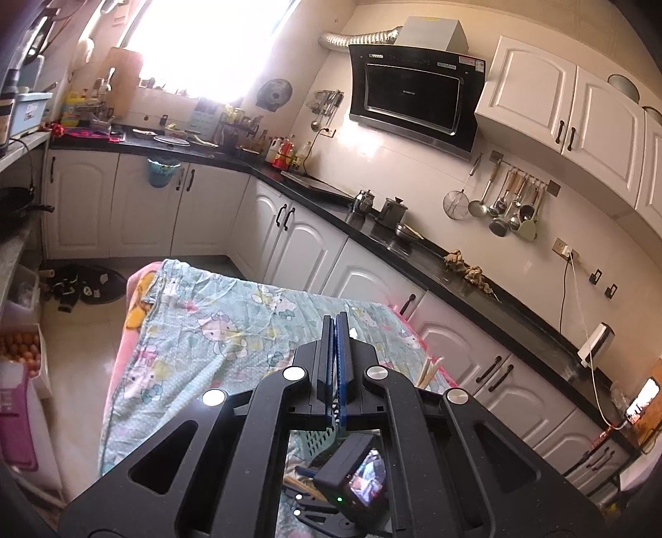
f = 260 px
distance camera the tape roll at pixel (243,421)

This image doesn't seem to have a tape roll in it.

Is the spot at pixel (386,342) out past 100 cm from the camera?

nope

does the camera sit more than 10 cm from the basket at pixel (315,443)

yep

